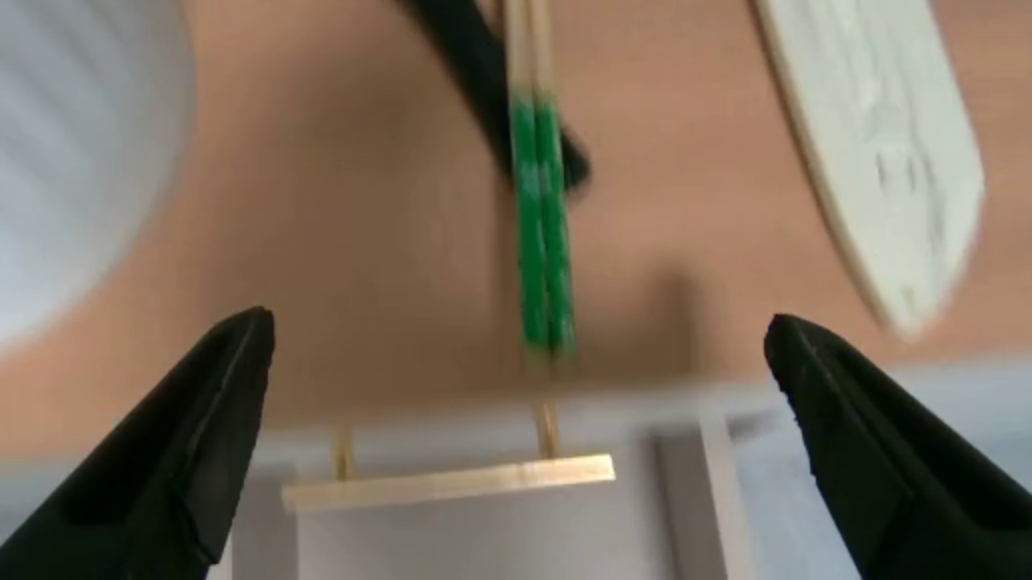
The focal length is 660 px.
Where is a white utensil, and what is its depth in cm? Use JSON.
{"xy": [881, 151], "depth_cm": 19.9}
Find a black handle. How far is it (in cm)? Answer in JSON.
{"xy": [479, 69], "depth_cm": 21.9}
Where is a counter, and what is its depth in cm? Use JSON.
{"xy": [341, 289], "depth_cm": 20.5}
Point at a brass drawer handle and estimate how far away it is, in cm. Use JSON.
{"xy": [449, 481], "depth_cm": 31.2}
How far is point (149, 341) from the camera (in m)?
0.20
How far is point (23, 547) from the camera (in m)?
0.07
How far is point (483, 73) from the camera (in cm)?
21.8
